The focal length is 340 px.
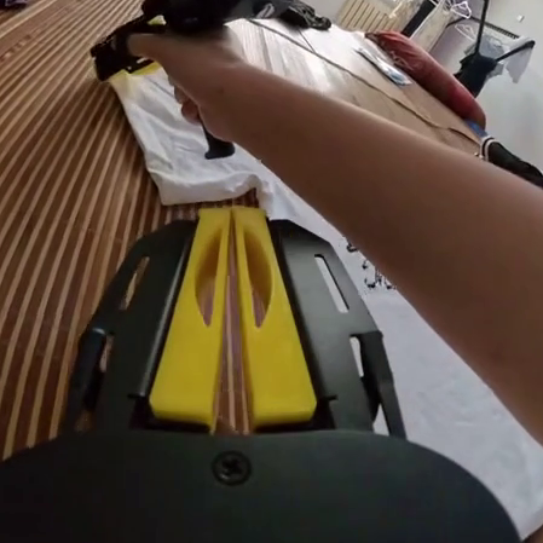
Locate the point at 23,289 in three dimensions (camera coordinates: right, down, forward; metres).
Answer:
(-0.206, 0.023, 0.242)

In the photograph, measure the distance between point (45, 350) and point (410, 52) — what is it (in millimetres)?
2423

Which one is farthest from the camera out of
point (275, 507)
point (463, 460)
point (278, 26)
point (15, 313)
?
point (278, 26)

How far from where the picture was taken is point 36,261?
10.26 inches

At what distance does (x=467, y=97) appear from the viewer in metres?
1.969

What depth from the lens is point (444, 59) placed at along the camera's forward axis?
3.727 meters

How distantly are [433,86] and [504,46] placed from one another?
2.629m

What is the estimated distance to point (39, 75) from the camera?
0.370 meters

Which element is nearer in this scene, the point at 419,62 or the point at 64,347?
the point at 64,347

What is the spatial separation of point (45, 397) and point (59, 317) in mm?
69

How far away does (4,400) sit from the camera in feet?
0.636

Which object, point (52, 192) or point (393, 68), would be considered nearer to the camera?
point (52, 192)

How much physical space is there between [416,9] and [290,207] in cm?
506.5

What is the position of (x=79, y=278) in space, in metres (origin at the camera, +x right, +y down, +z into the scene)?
(-0.170, 0.011, 0.277)

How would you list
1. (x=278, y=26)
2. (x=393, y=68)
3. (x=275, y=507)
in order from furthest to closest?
1. (x=393, y=68)
2. (x=278, y=26)
3. (x=275, y=507)

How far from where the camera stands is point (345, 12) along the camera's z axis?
14.414 ft

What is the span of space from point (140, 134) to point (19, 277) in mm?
254

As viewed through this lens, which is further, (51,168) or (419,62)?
(419,62)

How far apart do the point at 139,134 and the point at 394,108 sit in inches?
43.85

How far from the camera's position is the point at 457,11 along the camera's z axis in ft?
10.501

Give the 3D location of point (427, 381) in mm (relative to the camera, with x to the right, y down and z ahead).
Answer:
(214, 155, 442)

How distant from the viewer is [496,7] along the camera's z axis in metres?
3.482

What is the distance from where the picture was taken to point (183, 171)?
1.340 feet
